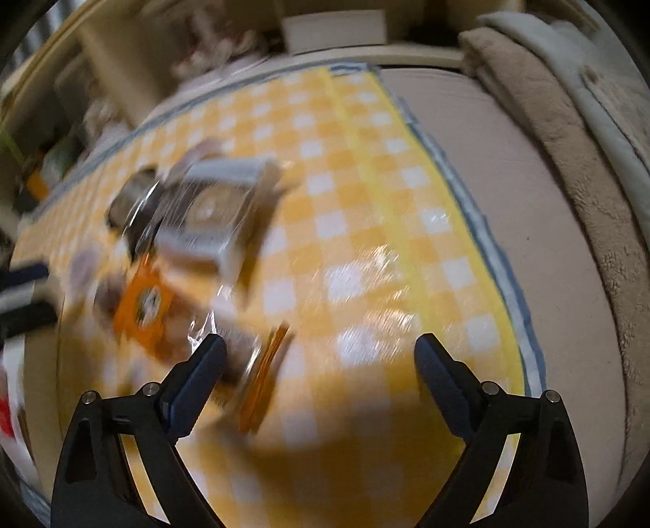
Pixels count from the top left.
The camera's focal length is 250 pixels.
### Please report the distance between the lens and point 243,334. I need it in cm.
11.8 centimeters

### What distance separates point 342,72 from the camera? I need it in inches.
9.1 inches

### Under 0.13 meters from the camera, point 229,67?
No

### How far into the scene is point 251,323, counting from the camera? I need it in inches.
5.6 inches

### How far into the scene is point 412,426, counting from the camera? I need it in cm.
10.2 centimeters

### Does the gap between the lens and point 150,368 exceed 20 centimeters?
No

